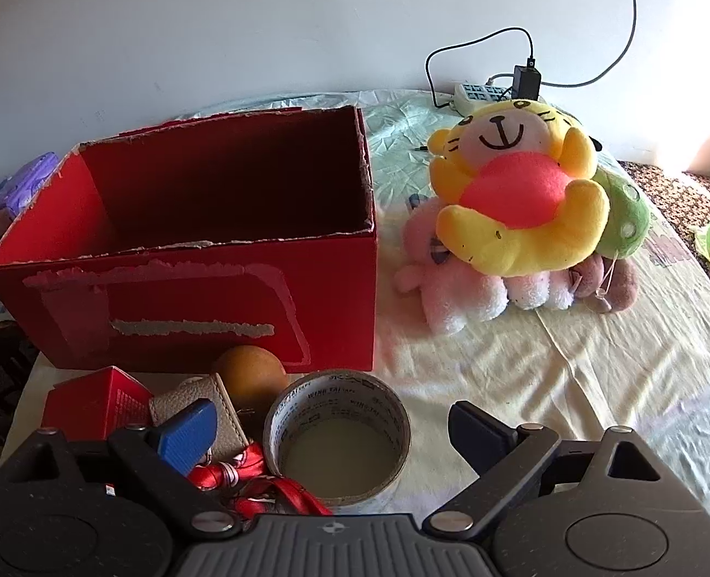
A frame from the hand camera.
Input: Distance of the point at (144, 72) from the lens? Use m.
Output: 0.613
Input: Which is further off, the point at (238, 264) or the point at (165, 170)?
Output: point at (165, 170)
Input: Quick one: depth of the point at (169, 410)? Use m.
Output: 0.193
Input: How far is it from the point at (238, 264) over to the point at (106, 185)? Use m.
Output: 0.274
